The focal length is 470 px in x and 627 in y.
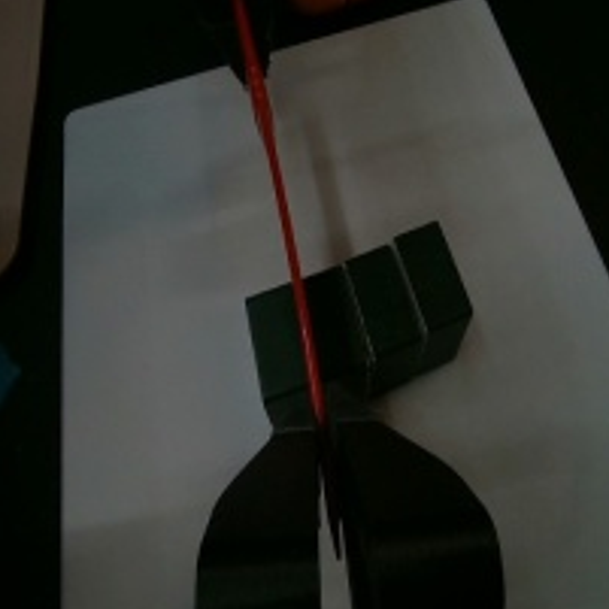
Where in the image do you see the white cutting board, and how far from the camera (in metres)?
[198, 216], 0.233 metres

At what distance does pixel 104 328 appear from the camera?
21.5 centimetres

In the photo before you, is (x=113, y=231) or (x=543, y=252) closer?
(x=543, y=252)

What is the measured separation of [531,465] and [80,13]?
32.1cm

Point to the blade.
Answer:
(277, 186)

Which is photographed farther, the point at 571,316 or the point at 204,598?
the point at 571,316

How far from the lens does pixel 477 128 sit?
0.769 feet

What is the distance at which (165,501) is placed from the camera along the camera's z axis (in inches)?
7.20

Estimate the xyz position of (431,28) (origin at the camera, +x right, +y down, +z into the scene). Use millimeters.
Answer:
(72, -116, 264)

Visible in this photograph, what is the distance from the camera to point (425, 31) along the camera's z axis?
26.4 cm

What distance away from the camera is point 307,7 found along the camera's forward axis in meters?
0.264

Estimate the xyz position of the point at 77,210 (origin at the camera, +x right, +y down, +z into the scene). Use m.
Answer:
(-0.117, -0.036, 0.243)

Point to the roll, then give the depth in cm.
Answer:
(380, 313), 17.0 cm

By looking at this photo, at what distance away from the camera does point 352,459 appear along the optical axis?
0.097m

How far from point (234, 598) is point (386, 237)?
164 mm

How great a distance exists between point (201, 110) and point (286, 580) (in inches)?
8.88

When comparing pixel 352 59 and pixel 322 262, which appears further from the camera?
pixel 352 59

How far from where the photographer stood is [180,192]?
0.240 m

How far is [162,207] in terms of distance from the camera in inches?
9.35

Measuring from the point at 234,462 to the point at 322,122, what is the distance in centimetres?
13.8
